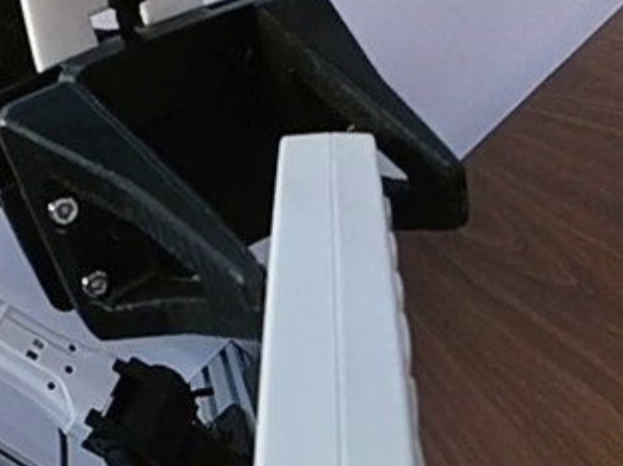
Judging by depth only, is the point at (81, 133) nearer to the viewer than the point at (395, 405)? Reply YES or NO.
NO
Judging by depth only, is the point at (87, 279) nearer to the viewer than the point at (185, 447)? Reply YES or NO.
YES
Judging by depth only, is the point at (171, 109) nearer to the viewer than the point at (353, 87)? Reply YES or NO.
NO
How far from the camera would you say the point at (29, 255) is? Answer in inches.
That's 6.9in.
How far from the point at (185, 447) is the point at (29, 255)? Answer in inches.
Looks like 14.5in.
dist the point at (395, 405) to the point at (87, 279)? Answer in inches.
My estimate is 4.1in.
